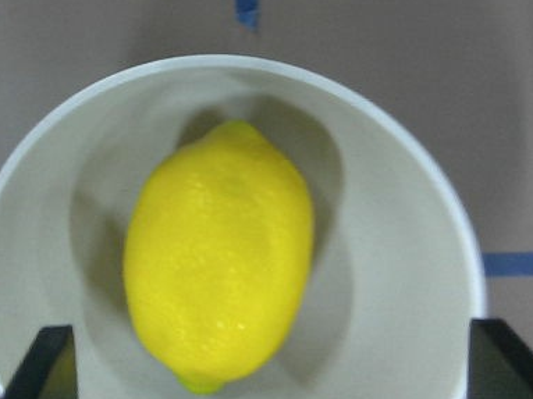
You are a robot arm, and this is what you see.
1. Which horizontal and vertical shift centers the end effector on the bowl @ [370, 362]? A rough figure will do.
4 cm to the right, then 4 cm down
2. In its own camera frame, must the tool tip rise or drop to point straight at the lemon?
up
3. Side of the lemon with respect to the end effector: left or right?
left
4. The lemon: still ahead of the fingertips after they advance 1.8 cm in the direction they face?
yep
